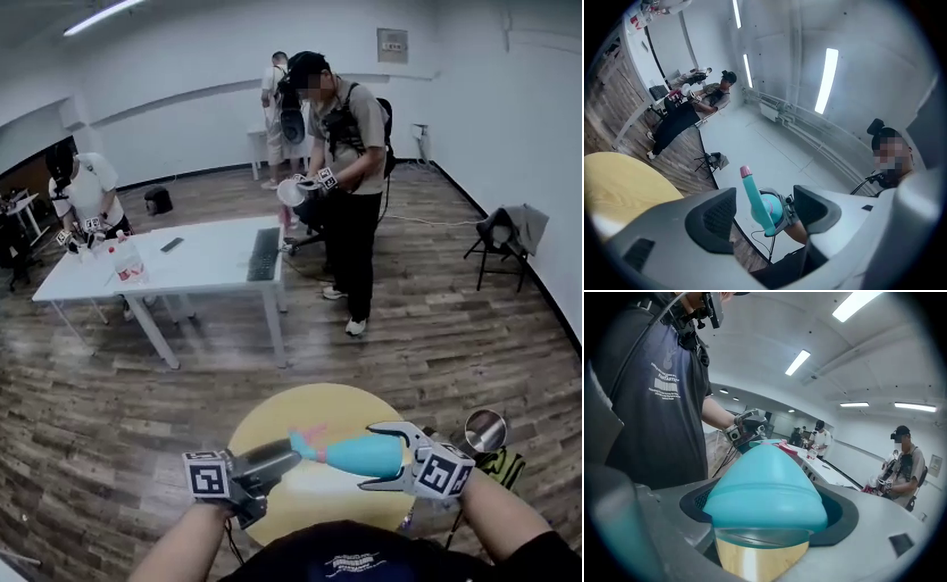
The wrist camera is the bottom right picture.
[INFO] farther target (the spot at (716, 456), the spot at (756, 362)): the spot at (756, 362)
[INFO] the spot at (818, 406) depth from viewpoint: 5.38 m
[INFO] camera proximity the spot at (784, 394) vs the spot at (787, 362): the spot at (787, 362)
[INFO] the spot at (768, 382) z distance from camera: 4.75 m
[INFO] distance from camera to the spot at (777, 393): 5.07 m
